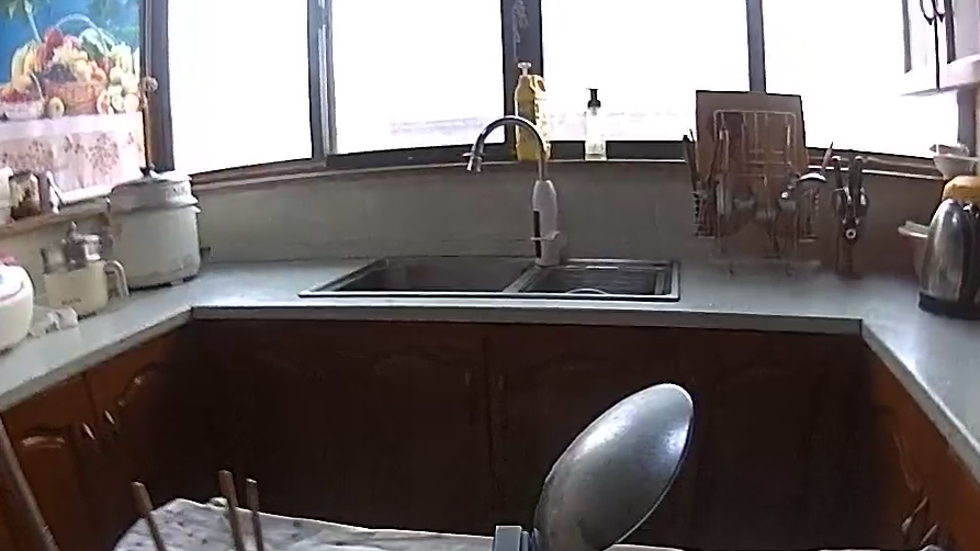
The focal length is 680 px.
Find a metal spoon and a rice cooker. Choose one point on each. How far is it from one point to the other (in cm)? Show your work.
Metal spoon: pixel (611, 476), depth: about 10.6 cm
Rice cooker: pixel (155, 213), depth: about 159.7 cm
Difference across the image: about 110.2 cm
Depth difference = 159.7 - 10.6 = 149.1 cm
Total distance = sqrt(difference across the image^2 + depth difference^2) = sqrt(110.2^2 + 149.1^2) = 185.4 cm
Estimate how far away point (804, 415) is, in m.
1.217
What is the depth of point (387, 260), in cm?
180.6
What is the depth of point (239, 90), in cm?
200.7
